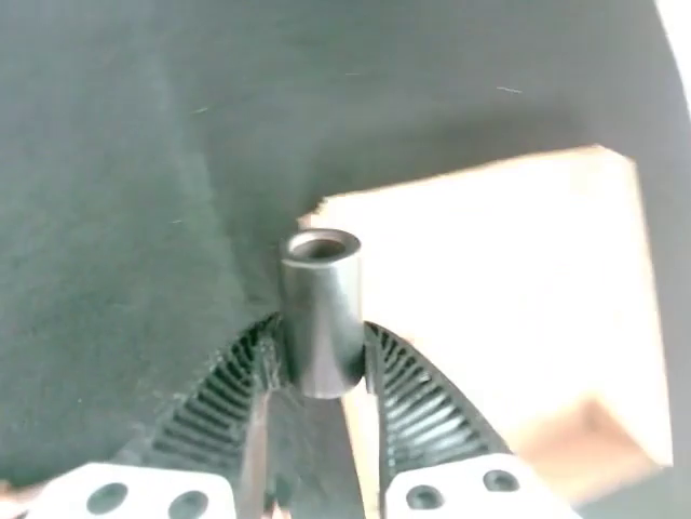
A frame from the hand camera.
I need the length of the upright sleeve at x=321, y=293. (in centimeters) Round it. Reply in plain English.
Roughly 4 centimeters.
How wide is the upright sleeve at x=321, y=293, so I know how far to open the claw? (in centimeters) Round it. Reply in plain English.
My estimate is 2 centimeters.
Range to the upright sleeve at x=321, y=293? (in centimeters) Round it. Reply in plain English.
It's about 11 centimeters away.
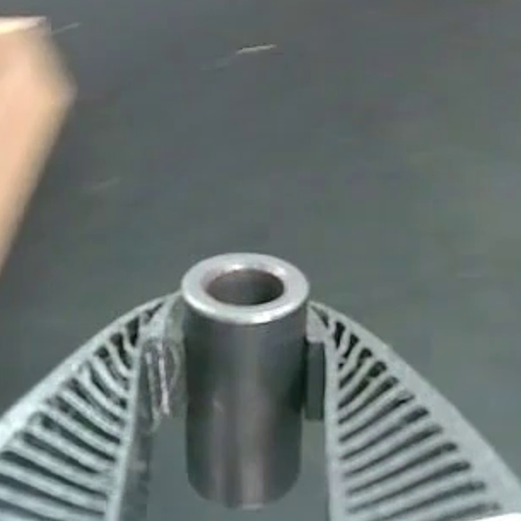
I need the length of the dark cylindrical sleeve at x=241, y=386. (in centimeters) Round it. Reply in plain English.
Roughly 4 centimeters.
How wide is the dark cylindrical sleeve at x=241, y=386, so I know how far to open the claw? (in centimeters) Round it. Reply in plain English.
My estimate is 2 centimeters.
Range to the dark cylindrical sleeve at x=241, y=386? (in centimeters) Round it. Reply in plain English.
It's about 12 centimeters away.
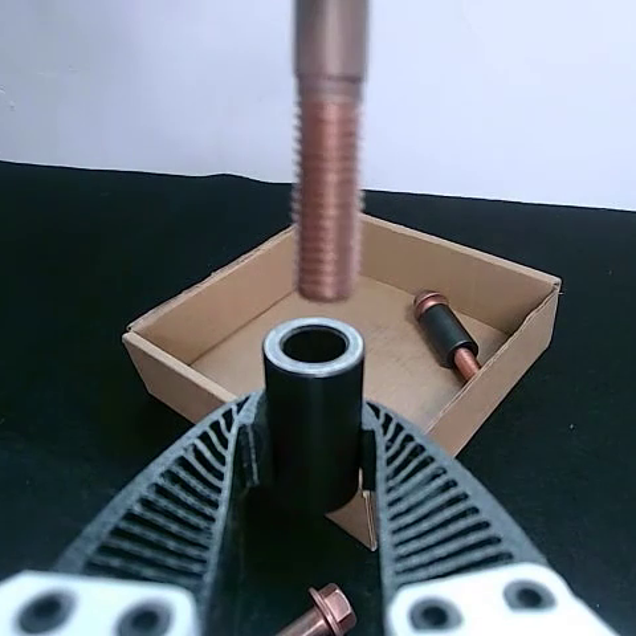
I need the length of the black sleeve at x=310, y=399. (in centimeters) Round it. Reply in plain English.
Roughly 4 centimeters.
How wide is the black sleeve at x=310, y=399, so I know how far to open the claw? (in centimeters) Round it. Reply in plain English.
My estimate is 2 centimeters.
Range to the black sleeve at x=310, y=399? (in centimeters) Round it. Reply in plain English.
It's about 11 centimeters away.
